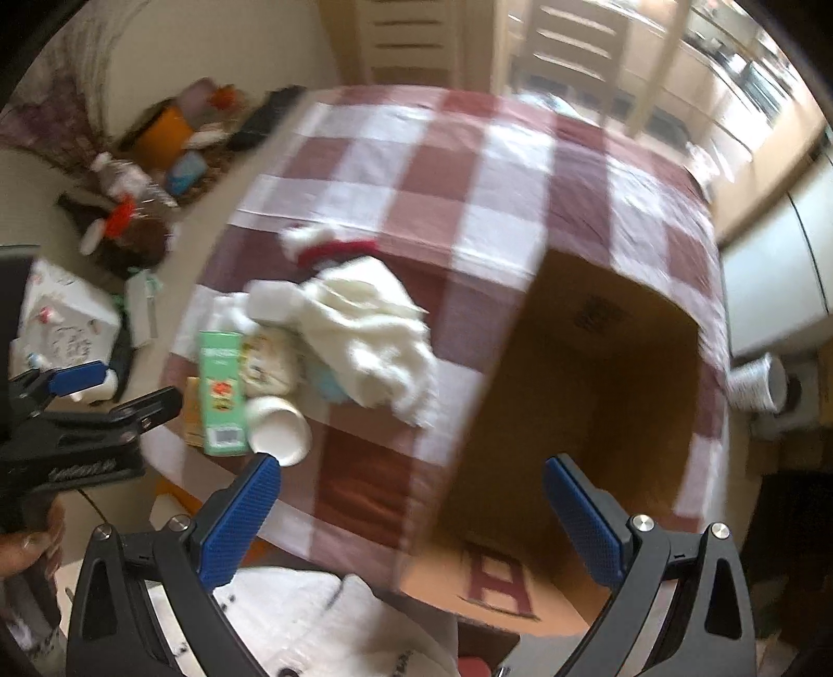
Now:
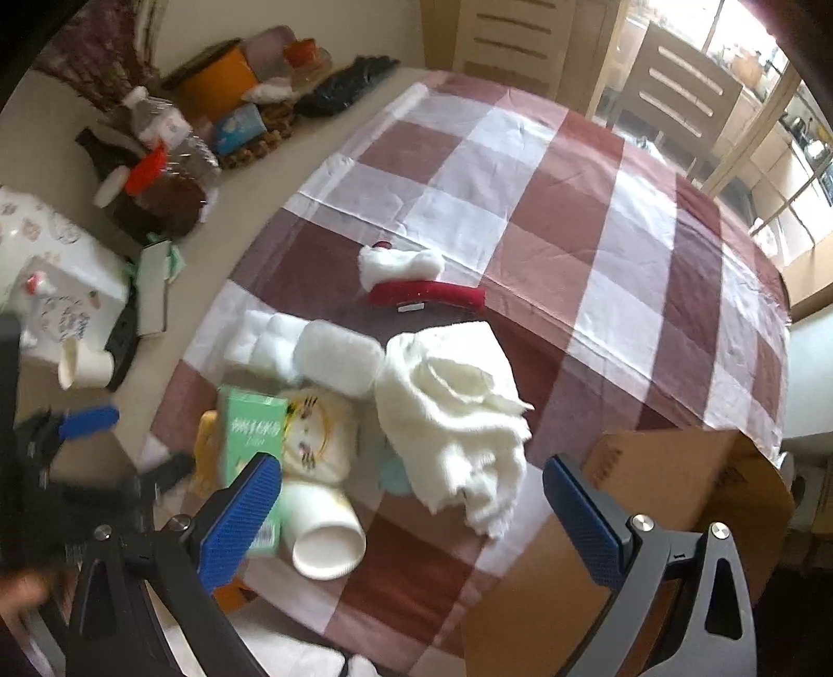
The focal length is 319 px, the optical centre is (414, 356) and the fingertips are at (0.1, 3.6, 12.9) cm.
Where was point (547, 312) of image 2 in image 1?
[432, 244]
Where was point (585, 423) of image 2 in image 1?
[483, 320]
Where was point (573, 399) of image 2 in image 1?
[468, 303]
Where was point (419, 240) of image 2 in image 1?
[329, 220]
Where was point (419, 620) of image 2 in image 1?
[384, 523]
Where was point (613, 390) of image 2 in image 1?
[502, 290]
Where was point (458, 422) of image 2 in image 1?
[357, 323]
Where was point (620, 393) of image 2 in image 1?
[509, 290]
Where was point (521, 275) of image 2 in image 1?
[407, 223]
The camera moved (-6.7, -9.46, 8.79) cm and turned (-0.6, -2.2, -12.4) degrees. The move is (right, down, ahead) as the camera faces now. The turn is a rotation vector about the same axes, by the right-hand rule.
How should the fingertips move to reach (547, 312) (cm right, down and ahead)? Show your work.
In image 1: (432, 244)
Lens distortion: too large to triangulate
Estimated depth ≈ 30.9 cm
Right of the camera ≈ 13.9 cm
Down from the camera ≈ -4.6 cm
From the fingertips = (right, down, depth) − fingertips = (13.9, -4.6, 30.9) − (0.1, 3.6, 12.9) = (13.8, -8.2, 18.0) cm
Would the fingertips close on that exact spot? no
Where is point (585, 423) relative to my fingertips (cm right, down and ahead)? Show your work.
In image 1: (483, 320)
Lens distortion: too large to triangulate
Estimated depth ≈ 28.4 cm
Right of the camera ≈ 17.3 cm
Down from the camera ≈ 6.7 cm
From the fingertips = (right, down, depth) − fingertips = (17.3, 6.7, 28.4) − (0.1, 3.6, 12.9) = (17.2, 3.1, 15.5) cm
Would the fingertips close on that exact spot? no
